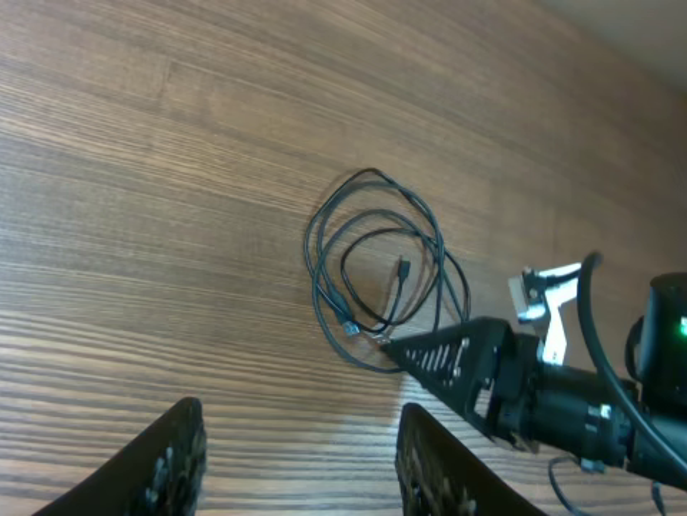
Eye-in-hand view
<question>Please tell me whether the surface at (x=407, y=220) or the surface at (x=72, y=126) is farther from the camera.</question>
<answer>The surface at (x=407, y=220)</answer>
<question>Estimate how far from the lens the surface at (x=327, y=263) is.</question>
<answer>418 millimetres</answer>
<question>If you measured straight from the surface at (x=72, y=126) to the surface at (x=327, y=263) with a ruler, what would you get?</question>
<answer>230 millimetres</answer>
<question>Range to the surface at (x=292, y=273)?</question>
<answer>400 millimetres</answer>
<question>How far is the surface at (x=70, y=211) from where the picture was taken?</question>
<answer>317 millimetres</answer>
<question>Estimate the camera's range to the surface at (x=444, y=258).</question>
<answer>486 millimetres</answer>
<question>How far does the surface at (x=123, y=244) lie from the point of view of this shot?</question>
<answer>332 millimetres</answer>
